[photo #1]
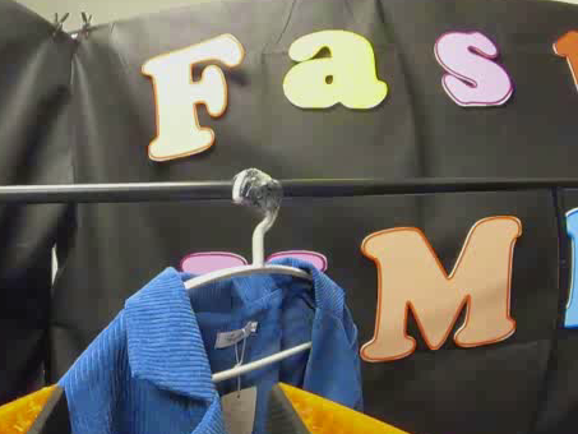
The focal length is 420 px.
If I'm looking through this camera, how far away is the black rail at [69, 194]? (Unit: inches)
10.8in
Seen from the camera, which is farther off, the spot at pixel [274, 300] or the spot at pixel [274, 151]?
The spot at pixel [274, 151]
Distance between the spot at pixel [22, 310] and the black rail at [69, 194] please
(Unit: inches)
23.5in
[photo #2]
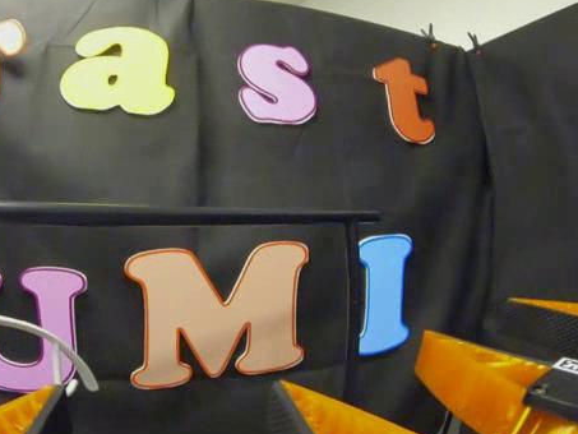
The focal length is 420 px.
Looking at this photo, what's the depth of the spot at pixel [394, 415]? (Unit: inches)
30.6in
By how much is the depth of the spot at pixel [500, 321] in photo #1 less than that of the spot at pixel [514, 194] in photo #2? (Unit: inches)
11.8in
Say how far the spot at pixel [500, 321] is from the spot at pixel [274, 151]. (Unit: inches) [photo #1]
23.4in
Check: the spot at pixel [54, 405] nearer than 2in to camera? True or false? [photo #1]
False
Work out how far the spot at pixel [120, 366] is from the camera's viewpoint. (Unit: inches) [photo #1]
7.7in
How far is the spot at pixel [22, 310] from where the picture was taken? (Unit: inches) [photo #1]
26.7in
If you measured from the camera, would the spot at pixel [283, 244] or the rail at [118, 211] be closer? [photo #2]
The rail at [118, 211]
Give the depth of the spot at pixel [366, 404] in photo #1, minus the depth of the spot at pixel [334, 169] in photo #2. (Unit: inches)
-5.2in
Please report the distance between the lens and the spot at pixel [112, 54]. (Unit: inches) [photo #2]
27.0in
